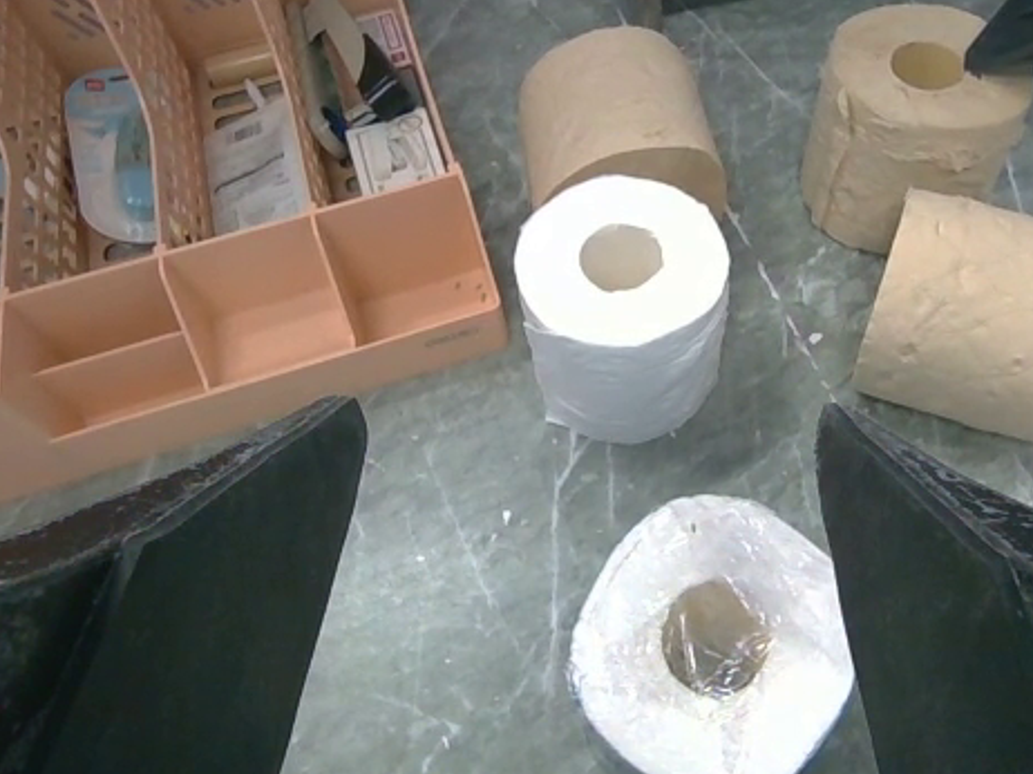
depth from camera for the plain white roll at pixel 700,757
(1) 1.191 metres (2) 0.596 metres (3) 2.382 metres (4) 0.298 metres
(4)

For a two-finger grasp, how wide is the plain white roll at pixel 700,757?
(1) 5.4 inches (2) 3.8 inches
(2)

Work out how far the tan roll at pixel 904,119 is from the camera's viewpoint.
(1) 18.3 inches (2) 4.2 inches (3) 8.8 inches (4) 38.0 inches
(1)

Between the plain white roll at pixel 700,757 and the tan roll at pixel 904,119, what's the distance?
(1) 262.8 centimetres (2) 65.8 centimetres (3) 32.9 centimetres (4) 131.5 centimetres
(3)

